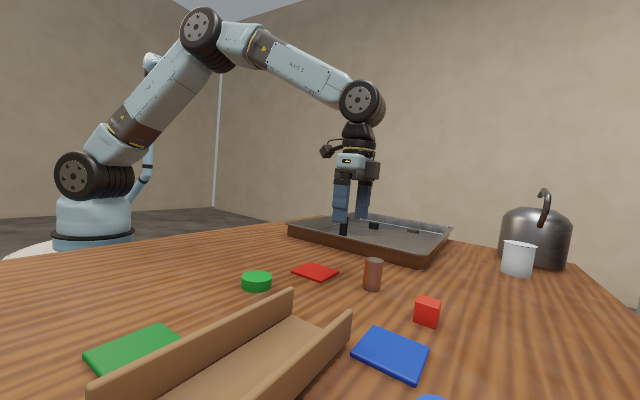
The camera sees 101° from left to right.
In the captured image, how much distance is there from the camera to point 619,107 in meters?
2.84

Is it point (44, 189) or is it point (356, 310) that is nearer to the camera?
point (356, 310)

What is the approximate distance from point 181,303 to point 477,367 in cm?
41.8

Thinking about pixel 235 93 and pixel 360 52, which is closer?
pixel 360 52

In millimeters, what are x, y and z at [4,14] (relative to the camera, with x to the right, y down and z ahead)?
(-4221, -2482, 3573)

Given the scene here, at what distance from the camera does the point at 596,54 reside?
292.6 cm

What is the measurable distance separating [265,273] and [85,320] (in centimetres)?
25.9

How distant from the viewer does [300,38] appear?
197.46 inches

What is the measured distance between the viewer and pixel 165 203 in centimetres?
570.5

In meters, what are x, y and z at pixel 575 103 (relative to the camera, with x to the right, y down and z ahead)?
(2.895, -1.094, 3.026)

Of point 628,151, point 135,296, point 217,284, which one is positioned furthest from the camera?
point 628,151

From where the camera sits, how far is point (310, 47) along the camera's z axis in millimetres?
4902

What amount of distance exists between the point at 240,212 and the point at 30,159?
335.2 centimetres

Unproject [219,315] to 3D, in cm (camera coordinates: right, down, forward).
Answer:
(-14.6, 16.8, 38.8)

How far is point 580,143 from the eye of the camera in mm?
3013

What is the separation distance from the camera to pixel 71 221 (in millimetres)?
694

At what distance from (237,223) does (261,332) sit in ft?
16.23

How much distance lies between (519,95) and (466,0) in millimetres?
1491

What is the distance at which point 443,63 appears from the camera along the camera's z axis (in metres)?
3.73

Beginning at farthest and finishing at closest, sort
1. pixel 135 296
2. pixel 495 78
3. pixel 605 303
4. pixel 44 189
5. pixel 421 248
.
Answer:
1. pixel 44 189
2. pixel 495 78
3. pixel 421 248
4. pixel 605 303
5. pixel 135 296

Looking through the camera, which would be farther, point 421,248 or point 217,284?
point 421,248

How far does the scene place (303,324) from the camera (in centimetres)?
37.2

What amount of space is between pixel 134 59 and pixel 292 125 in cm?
308.6
